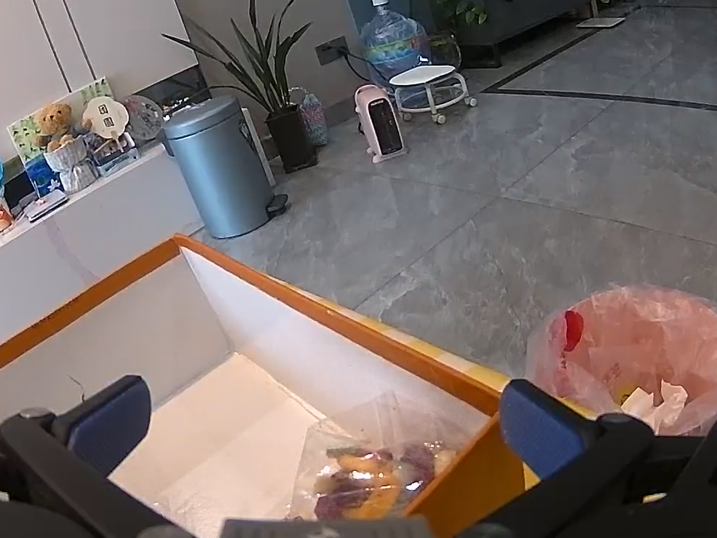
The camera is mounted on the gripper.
Shifting the grey pedal bin located at (223, 170) onto where the mixed snack bag located at (369, 480) is means going, along the camera's axes, 0.313 metres to the right, 0.323 metres down and 1.345 metres back.
To get the grey pedal bin located at (223, 170) to the position of the pink bag located at (638, 360), move it in camera terms 0.661 metres to the right, 0.360 metres down and 0.987 metres back.
